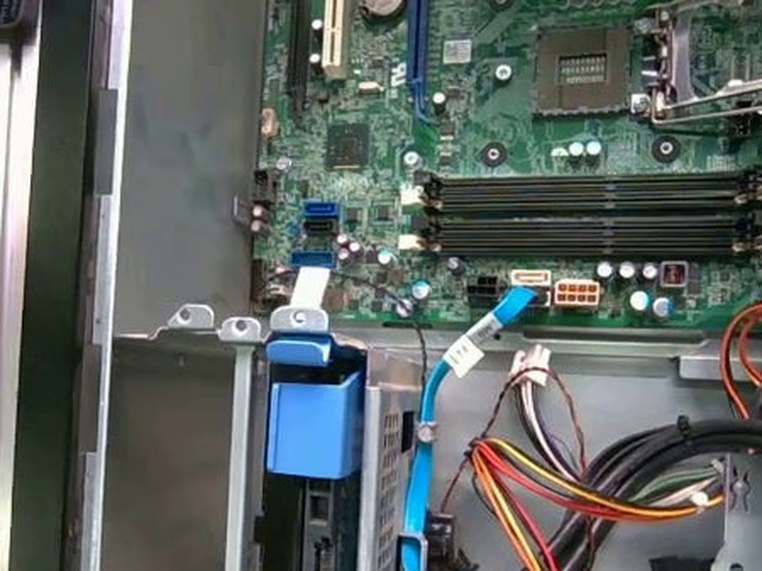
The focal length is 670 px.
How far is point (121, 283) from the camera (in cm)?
24.6
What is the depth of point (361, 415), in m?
0.197
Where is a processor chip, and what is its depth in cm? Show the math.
Pixel: (583, 63)
Edge pixels: (537, 71), (629, 71)
Size in the image = 629 − 537 = 92 px
Actual size ≈ 4.0 cm
Distance from the camera = focal length × actual size / size in the image = 670 × 4.0 / 92 = 29.1 cm
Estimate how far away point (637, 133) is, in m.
0.296
